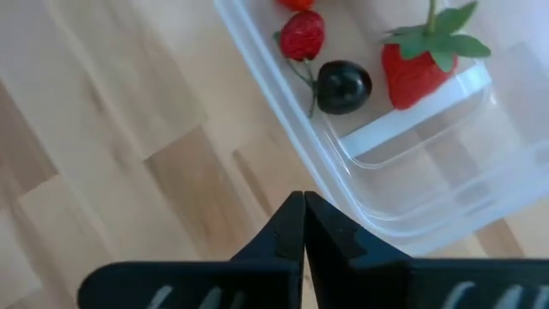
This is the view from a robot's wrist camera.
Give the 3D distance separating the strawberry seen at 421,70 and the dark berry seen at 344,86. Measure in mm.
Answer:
35
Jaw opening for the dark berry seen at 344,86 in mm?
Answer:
28
